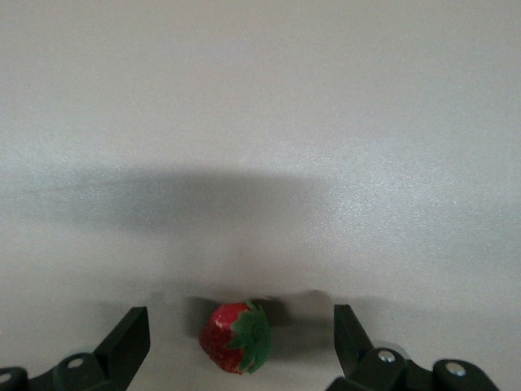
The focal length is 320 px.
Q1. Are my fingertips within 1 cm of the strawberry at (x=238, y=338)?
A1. nope

